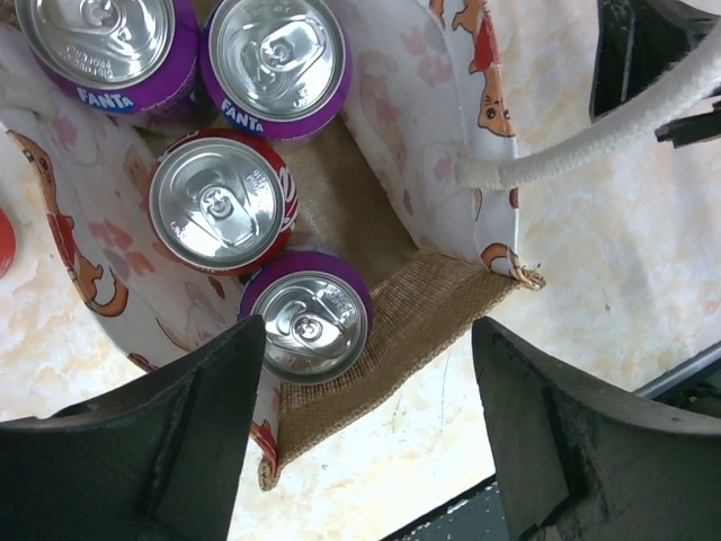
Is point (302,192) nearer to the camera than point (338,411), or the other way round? That's point (338,411).
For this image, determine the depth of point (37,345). Maybe 28.4 centimetres.
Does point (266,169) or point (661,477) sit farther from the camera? That's point (266,169).
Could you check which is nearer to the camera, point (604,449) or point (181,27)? Should be point (604,449).
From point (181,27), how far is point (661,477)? About 20.0 centimetres.
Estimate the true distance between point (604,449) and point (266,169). About 15.7 centimetres, straight-line.
